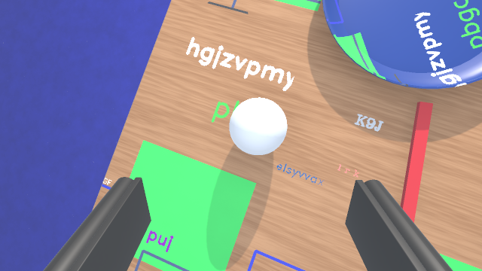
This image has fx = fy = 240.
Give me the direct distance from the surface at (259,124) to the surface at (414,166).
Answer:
roughly 12.3 cm
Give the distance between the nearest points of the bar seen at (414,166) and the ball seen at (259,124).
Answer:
roughly 9.5 cm
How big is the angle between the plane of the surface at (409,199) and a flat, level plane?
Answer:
roughly 0°
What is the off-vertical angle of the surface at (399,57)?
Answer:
roughly 90°
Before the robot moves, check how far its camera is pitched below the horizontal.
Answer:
roughly 81°
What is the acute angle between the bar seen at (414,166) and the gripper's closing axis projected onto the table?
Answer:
roughly 79°
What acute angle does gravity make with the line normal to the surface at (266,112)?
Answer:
roughly 29°
